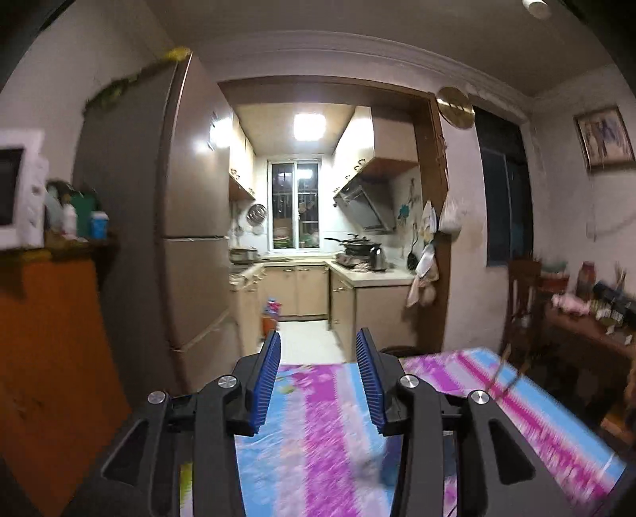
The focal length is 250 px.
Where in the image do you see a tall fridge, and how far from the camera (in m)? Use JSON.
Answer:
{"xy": [187, 247], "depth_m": 0.750}

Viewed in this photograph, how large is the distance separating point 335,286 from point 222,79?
82.00 inches

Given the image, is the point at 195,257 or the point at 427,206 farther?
the point at 427,206

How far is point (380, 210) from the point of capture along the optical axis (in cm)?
225.1

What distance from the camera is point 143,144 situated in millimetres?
580

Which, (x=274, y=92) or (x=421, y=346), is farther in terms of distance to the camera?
(x=421, y=346)

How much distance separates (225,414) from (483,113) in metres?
2.46

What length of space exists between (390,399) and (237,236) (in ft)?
11.49

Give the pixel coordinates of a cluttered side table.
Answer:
(588, 330)

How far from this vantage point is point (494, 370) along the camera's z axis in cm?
52.5

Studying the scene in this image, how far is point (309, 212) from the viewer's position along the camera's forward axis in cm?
358.2

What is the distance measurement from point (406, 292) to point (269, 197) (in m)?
2.50

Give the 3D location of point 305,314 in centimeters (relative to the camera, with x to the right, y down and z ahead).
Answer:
(-15.9, 56.9, 318.5)

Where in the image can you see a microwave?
(18,195)

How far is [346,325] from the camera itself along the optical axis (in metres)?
1.99

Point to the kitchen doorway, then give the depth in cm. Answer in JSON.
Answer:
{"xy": [302, 278], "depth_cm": 310.0}

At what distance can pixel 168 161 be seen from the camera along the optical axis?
0.59m

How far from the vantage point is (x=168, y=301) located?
0.65 metres

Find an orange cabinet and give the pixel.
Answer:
(52, 358)

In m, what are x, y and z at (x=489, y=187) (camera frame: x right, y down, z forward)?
(1.338, -0.649, 1.469)

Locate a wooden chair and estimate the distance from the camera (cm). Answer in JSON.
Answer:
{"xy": [521, 310], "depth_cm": 146.7}

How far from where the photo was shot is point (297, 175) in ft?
11.37

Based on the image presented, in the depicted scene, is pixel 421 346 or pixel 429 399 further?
pixel 421 346
